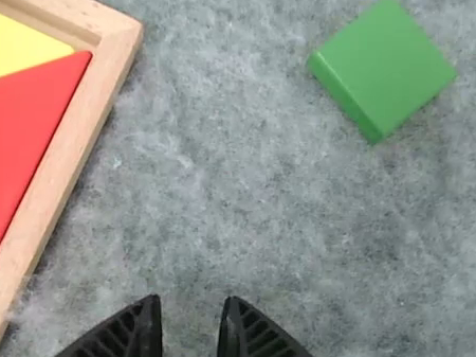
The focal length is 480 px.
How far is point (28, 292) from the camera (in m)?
0.14
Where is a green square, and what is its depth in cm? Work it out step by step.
Position in the image: (380, 68)
Endpoints: (338, 104), (424, 32)
Apparent size = sqrt((424 - 338)**2 + (104 - 32)**2) = 112 px
Real size ~ 3.7 cm
Distance = focal length * real size / apparent size = 480 * 3.7 / 112 = 15.9 cm
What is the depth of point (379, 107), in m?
0.15
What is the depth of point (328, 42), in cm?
15.4
